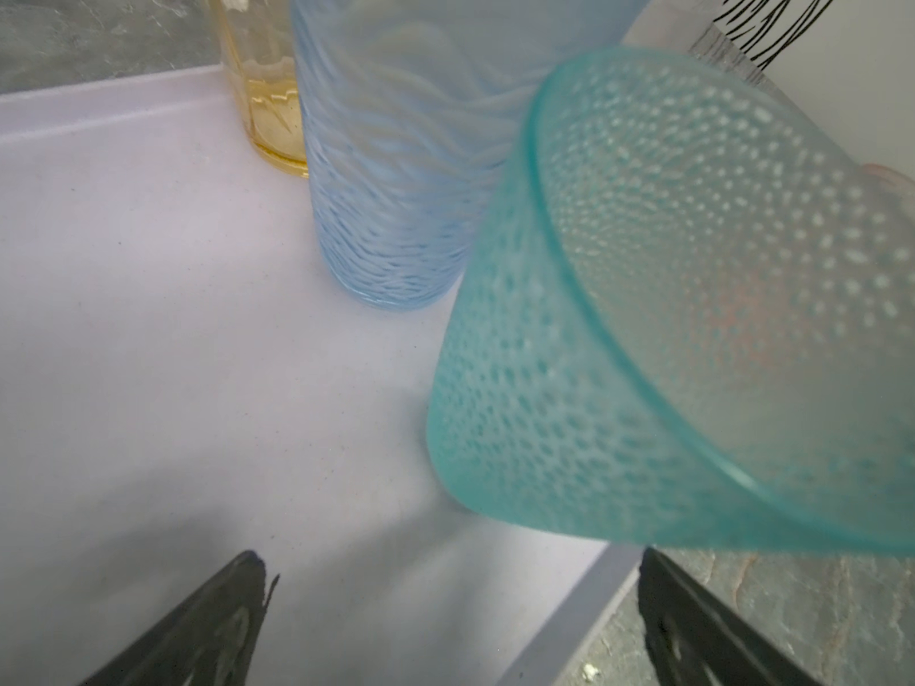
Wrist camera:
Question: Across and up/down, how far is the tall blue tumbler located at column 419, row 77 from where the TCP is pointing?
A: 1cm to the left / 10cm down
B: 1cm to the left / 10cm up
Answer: B

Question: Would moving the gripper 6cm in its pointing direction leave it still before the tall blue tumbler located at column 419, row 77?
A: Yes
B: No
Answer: B

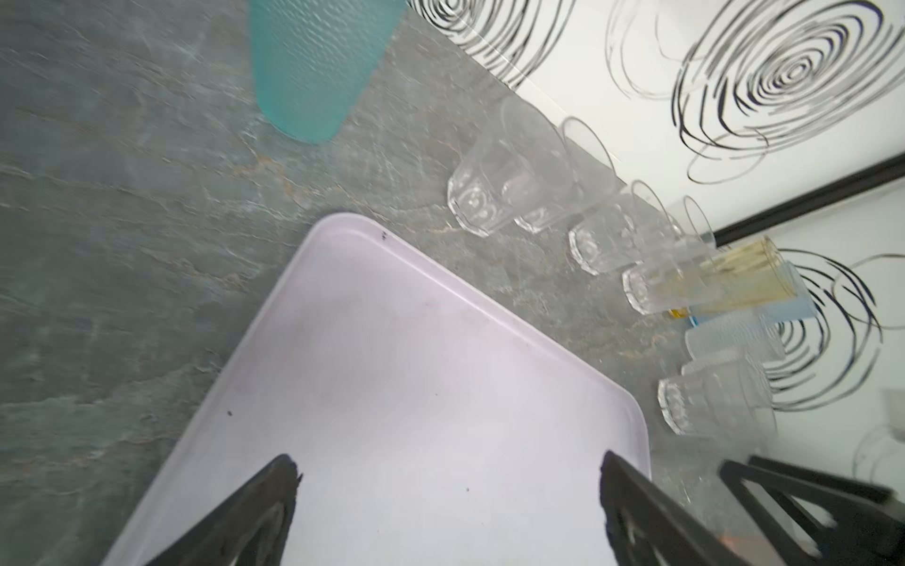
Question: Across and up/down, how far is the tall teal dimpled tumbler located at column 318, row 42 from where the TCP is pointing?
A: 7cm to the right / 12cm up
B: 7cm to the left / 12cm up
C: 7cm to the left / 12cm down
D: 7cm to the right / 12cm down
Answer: B

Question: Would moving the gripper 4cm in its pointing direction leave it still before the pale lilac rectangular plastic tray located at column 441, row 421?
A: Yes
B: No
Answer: A

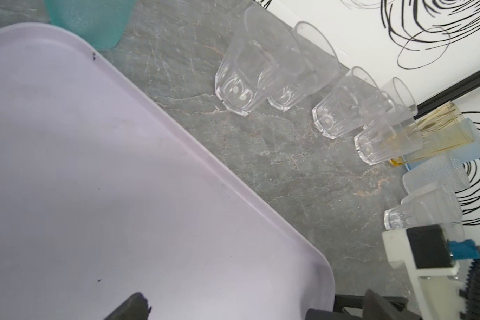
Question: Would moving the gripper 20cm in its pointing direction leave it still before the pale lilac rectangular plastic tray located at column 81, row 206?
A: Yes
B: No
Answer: B

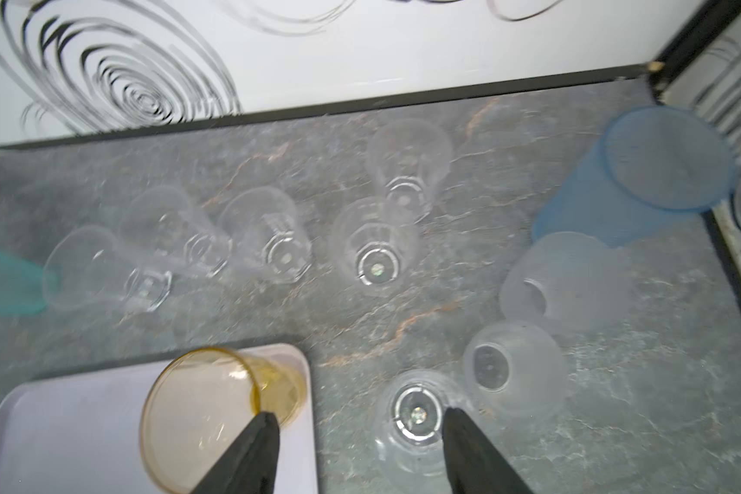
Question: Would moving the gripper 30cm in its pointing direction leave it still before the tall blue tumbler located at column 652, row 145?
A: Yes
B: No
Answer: B

